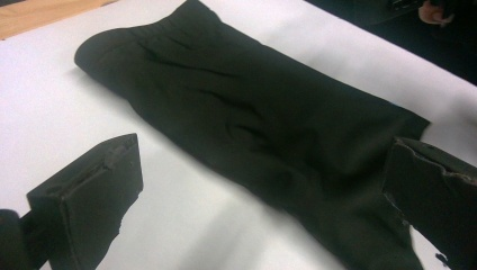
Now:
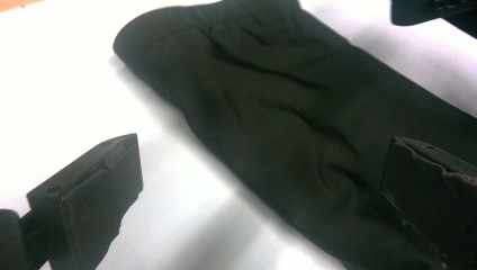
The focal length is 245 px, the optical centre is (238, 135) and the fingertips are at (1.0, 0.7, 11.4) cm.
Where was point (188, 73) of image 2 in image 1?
[129, 72]
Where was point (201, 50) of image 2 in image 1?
[139, 56]
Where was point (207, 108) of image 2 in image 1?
[145, 95]
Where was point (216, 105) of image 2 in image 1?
[151, 92]
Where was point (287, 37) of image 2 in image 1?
[208, 43]
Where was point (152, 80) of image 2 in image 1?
[104, 79]
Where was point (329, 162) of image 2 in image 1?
[236, 123]
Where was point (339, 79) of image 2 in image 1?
[249, 69]
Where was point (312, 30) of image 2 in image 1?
[230, 37]
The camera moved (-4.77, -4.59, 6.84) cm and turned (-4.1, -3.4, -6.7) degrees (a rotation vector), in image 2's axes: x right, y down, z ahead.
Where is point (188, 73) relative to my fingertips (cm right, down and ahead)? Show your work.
Match in image 1: (129, 72)
Lens distortion: small
Without the rotation = (129, 72) rotated by (4.1, 3.4, 6.7) degrees = (153, 43)
Disparity in x = 153 - 188 = -35 px
Pixels from centre = 153 - 238 = -85 px
Depth = (focal length * move right - pixels from centre * move ahead) / disparity = (245 * (-4.77) - (-85) * 6.84) / (-35) = (-1168.65 - (-581.4)) / (-35) = -587.25 / (-35) = 16.8 cm
Right of the camera = (x - centre x) * depth / focal length = (188 - 238) * 16.8 / 245 = -3.4 cm
Down from the camera = (y - centre y) * depth / focal length = (73 - 135) * 16.8 / 245 = -4.3 cm
From the fingertips = (right, down, depth) - fingertips = (-3.4, -4.3, 16.8) - (1.0, 0.7, 11.4) = (-4.4, -5.0, 5.4) cm
Between the fingers? no
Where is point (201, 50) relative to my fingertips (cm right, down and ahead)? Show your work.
Match in image 1: (139, 56)
Lens distortion: small
Without the rotation = (139, 56) rotated by (4.1, 3.4, 6.7) degrees = (164, 28)
Disparity in x = 164 - 201 = -37 px
Pixels from centre = 164 - 238 = -74 px
Depth = (focal length * move right - pixels from centre * move ahead) / disparity = (245 * (-4.77) - (-74) * 6.84) / (-37) = (-1168.65 - (-506.16)) / (-37) = -662.49 / (-37) = 17.9 cm
Right of the camera = (x - centre x) * depth / focal length = (201 - 238) * 17.9 / 245 = -2.7 cm
Down from the camera = (y - centre y) * depth / focal length = (50 - 135) * 17.9 / 245 = -6.2 cm
From the fingertips = (right, down, depth) - fingertips = (-2.7, -6.2, 17.9) - (1.0, 0.7, 11.4) = (-3.7, -6.9, 6.5) cm
Between the fingers? no
